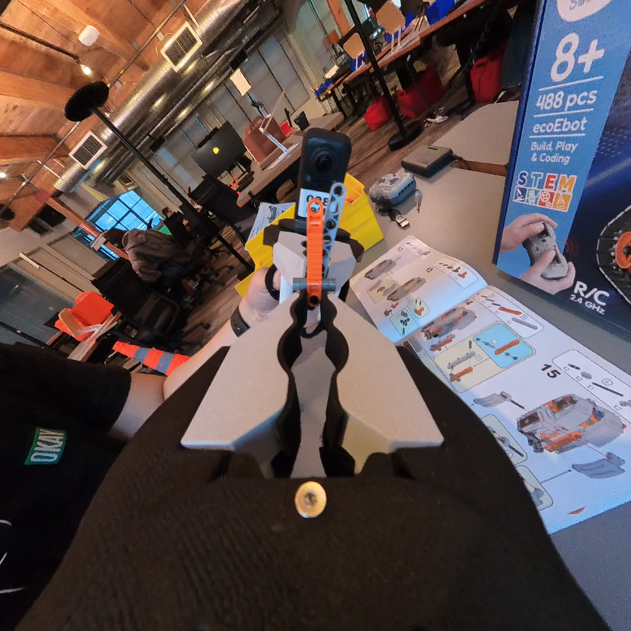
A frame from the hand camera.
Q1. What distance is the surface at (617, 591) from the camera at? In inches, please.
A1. 5.2 in.

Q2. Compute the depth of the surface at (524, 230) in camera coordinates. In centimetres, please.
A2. 22.4 cm.

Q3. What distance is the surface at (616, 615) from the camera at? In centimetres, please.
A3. 12.7 cm.

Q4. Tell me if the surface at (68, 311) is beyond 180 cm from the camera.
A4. Yep.

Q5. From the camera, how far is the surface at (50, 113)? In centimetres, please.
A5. 434.2 cm.

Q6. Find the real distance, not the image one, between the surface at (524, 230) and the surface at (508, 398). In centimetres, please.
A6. 14.1 cm.

